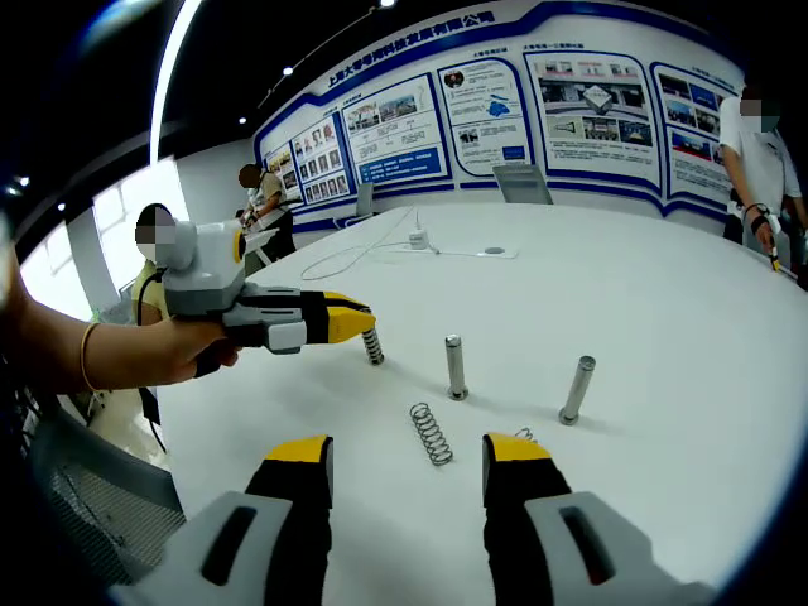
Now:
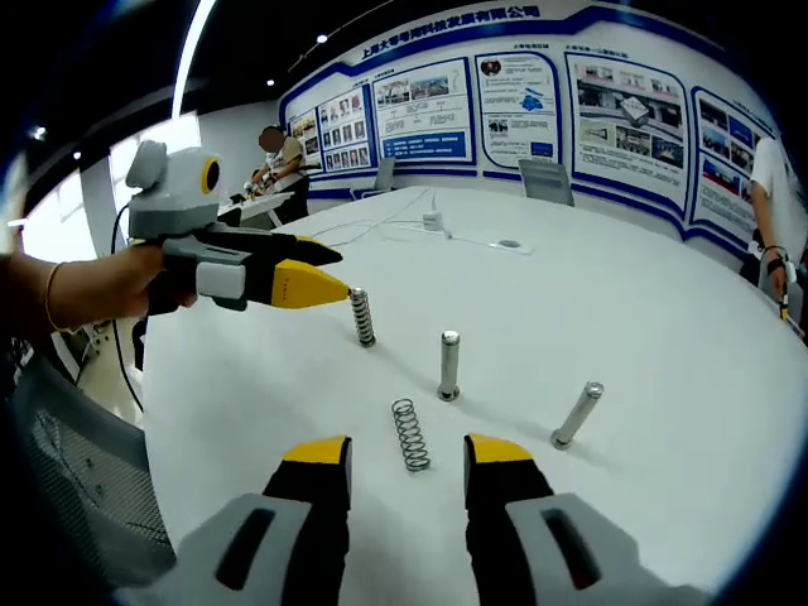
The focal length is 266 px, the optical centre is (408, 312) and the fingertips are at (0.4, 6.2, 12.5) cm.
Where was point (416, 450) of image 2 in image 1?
[438, 446]
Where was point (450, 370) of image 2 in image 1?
[457, 372]
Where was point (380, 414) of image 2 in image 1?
[400, 421]
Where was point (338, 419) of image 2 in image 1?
[363, 431]
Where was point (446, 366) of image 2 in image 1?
[453, 369]
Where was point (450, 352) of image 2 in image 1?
[454, 355]
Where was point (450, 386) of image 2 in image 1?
[459, 387]
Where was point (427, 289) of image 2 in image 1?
[424, 304]
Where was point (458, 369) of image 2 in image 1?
[464, 370]
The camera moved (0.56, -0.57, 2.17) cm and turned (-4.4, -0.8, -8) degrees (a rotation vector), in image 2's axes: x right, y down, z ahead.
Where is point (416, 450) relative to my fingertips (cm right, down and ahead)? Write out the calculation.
Same point in image 1: (438, 446)
Lens distortion: small
Without the rotation = (438, 446) rotated by (4.4, 0.8, 8) degrees = (424, 424)
Parallax in y = 424 - 450 = -26 px
Pixels from centre = 424 - 312 = 112 px
Depth = (focal length · move down - pixels from centre · move ahead) / parallax = (266 · (-0.57) - 112 · 2.17) / (-26) = (-151.62 - 243.04) / (-26) = -394.66 / (-26) = 15.2 cm
Right of the camera ≈ 0.5 cm
Down from the camera ≈ 8.7 cm
Offset = (right, down, depth) - fingertips = (0.5, 8.7, 15.2) - (0.4, 6.2, 12.5) = (0.1, 2.5, 2.7) cm
If I closed now, would that point be between the fingertips? no
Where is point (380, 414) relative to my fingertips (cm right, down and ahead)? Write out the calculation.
Same point in image 1: (400, 421)
Lens distortion: small
Without the rotation = (400, 421) rotated by (4.4, 0.8, 8) degrees = (391, 396)
Parallax in y = 396 - 414 = -18 px
Pixels from centre = 396 - 312 = 84 px
Depth = (focal length · move down - pixels from centre · move ahead) / parallax = (266 · (-0.57) - 84 · 2.17) / (-18) = (-151.62 - 182.28) / (-18) = -333.9 / (-18) = 18.5 cm
Right of the camera ≈ -2.1 cm
Down from the camera ≈ 7.6 cm
Offset = (right, down, depth) - fingertips = (-2.1, 7.6, 18.5) - (0.4, 6.2, 12.5) = (-2.5, 1.4, 6.0) cm
If I closed now, would that point be between the fingertips? no
